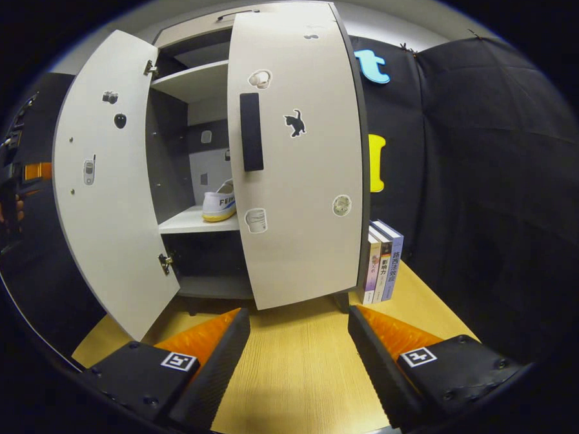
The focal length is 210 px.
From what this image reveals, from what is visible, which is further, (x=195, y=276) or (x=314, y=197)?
(x=195, y=276)

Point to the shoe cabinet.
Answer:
(190,52)

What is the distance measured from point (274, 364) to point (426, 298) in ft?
1.69

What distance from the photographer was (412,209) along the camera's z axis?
38.80 inches

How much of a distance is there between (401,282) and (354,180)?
50.7 centimetres

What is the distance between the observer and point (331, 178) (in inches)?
15.19

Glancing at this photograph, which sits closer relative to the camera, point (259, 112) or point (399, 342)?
point (399, 342)

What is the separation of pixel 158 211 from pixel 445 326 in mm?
865

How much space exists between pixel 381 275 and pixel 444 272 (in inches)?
24.16

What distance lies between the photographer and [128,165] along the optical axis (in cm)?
32.0

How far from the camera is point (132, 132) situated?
312 millimetres

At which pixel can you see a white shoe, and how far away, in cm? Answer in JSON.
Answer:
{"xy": [220, 204], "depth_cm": 44.7}

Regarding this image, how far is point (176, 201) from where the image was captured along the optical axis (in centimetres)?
56.3

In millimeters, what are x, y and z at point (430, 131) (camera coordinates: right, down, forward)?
(747, -525, 817)

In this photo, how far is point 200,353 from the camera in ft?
0.25

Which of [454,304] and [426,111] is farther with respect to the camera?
[426,111]

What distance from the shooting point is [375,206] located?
945 millimetres

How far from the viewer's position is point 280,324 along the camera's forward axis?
499 millimetres

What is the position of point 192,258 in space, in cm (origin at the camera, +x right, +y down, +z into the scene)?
(-32.8, 15.8, 63.1)
